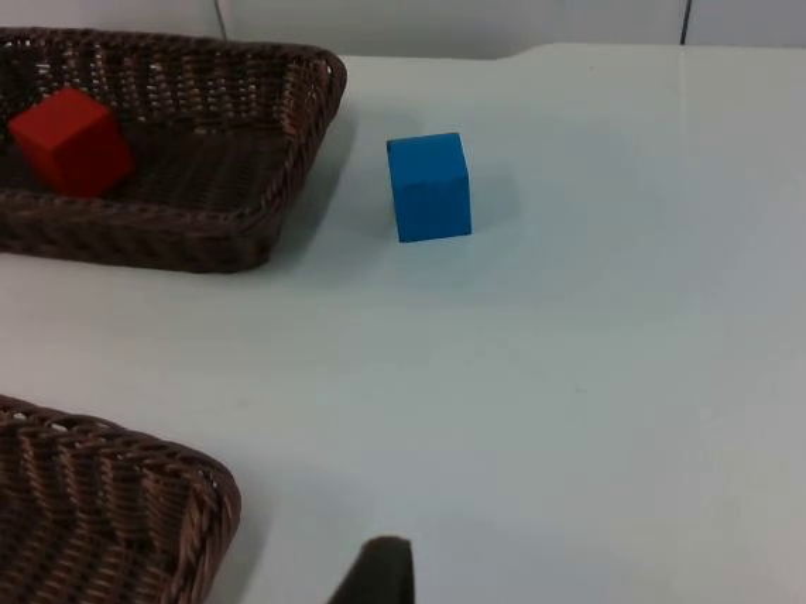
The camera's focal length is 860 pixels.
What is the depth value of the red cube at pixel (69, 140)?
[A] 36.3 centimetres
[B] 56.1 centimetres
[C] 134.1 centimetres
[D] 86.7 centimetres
[B]
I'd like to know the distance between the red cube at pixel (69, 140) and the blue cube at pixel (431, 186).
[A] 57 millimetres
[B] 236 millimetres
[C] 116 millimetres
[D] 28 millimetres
[B]
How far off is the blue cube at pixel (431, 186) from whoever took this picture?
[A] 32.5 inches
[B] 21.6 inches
[B]
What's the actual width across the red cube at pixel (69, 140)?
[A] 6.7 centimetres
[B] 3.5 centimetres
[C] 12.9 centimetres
[A]
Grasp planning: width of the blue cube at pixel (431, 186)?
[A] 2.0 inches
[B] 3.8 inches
[A]
